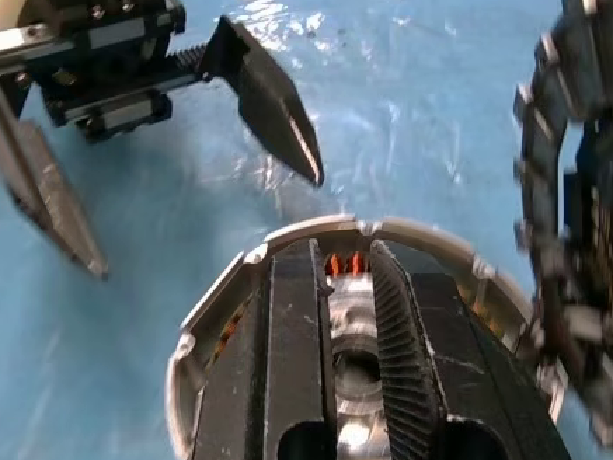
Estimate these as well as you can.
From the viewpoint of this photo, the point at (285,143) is 188 millimeters away.
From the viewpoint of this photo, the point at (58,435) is 166 millimeters away.
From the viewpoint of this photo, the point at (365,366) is 128 millimeters away.
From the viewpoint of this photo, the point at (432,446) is 63 millimeters away.
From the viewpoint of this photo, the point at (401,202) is 221 millimeters away.
